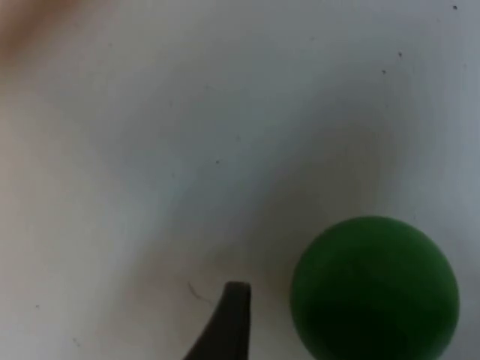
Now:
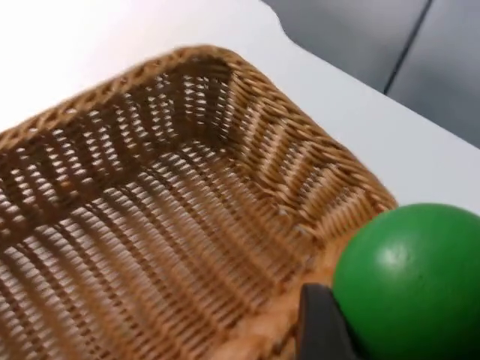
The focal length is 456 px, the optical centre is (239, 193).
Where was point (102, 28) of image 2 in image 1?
out of view
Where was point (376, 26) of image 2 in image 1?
out of view
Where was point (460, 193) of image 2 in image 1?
out of view
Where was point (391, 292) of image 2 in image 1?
moved
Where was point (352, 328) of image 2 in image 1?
on the gripper
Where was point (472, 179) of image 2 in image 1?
out of view
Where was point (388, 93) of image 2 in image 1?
out of view
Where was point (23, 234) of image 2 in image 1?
out of view
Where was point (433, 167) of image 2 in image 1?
out of view
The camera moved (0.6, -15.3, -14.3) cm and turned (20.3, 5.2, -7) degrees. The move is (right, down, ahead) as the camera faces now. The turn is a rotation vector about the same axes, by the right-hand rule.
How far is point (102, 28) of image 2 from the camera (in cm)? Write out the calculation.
In image 1: out of view, so can't triangulate
Depth ≈ 46.3 cm
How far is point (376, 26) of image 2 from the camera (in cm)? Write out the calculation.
In image 1: out of view, so can't triangulate
Depth ≈ 48.0 cm
